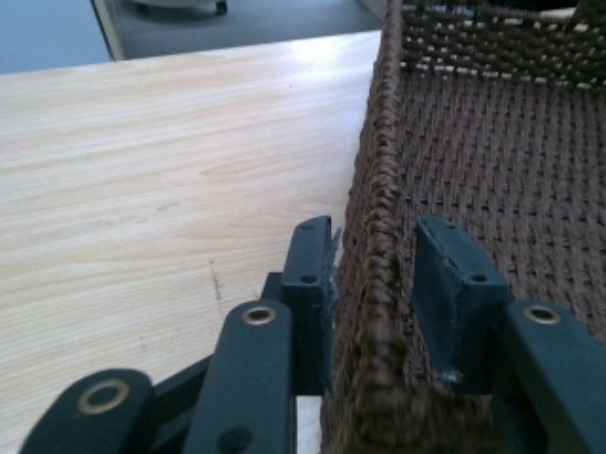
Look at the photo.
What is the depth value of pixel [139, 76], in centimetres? Pixel [139, 76] sits about 38.0 centimetres away.
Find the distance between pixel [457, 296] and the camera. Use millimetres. 75 millimetres from the camera.
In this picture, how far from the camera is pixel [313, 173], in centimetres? About 30.5 centimetres.
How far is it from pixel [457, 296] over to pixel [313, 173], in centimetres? My estimate is 23.6 centimetres.
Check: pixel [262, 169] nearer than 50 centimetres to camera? yes
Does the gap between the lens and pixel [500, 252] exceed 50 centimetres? no
